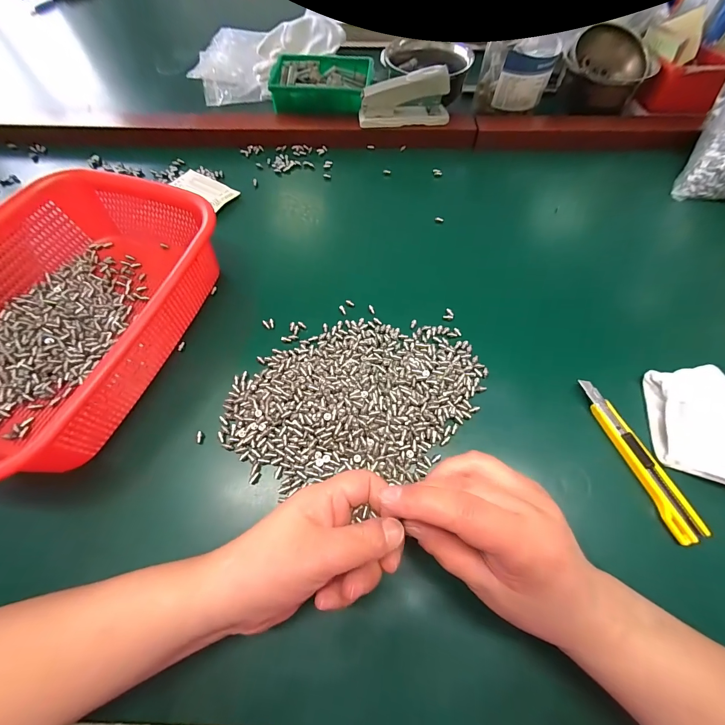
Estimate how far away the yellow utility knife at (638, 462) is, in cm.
26.7
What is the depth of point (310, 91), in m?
0.462
